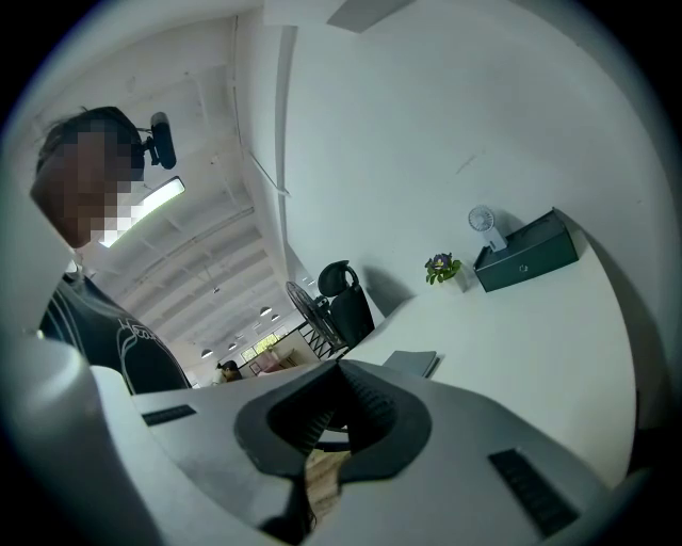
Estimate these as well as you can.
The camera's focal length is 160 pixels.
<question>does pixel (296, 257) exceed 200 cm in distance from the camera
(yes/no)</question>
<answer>Yes.</answer>
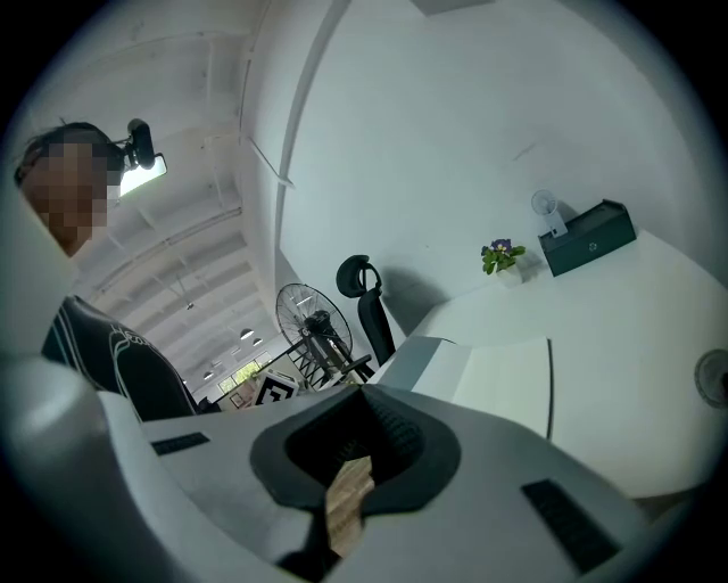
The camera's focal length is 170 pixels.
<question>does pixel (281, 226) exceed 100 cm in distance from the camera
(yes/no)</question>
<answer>Yes.</answer>
